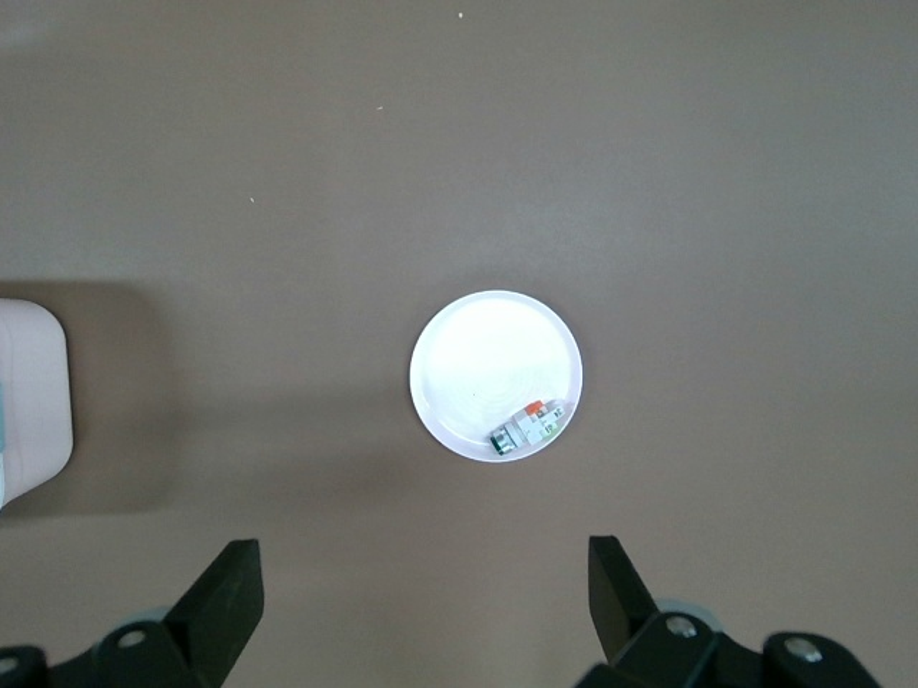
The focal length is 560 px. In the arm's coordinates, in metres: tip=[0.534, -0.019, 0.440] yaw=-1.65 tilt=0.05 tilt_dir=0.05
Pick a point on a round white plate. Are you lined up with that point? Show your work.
Round white plate: pixel (472, 357)
Going straight down, the gripper lands at: (451, 373)
Gap right in the picture ≈ 0.024 m
Gap up in the picture ≈ 0.017 m
Picture right, in the arm's axes = (cos(yaw), sin(yaw)) = (cos(-1.65), sin(-1.65)) = (-0.079, -0.997)
Picture up, in the arm's axes = (-sin(yaw), cos(yaw)) = (0.997, -0.079)
Move = gap right · picture right + gap up · picture up = 0.024 · (-0.079, -0.997) + 0.017 · (0.997, -0.079) = (0.015, -0.025) m
Goal = tip + move = (0.534, -0.019) + (0.015, -0.025) = (0.549, -0.044) m
Length of the move = √(0.015² + (-0.025)²) = 0.029 m
Lined up (within 0.02 m)? 0.029 ≥ 0.02, so no
